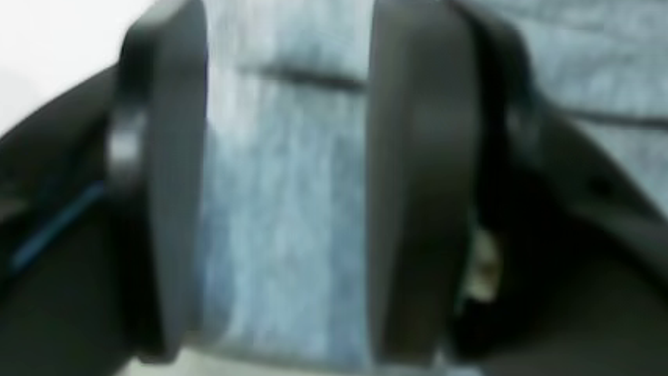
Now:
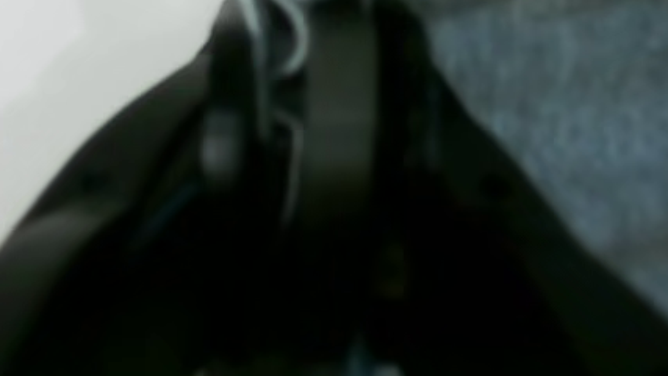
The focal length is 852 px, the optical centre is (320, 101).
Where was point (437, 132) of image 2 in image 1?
on the gripper
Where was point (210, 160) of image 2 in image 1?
on the gripper
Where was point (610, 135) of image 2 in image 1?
out of view
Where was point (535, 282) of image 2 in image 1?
on the gripper
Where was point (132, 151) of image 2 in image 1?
on the gripper
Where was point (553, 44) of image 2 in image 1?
out of view
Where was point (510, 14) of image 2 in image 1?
out of view
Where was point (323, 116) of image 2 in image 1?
moved
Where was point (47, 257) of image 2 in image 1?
on the gripper
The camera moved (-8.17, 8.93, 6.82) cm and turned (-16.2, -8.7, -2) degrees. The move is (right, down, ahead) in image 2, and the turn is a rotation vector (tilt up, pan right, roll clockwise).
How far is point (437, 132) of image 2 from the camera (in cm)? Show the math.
In image 1: it moves with the camera, so can't triangulate
Depth ≈ 9.3 cm
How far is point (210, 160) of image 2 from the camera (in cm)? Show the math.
In image 1: it moves with the camera, so can't triangulate
Depth ≈ 9.1 cm
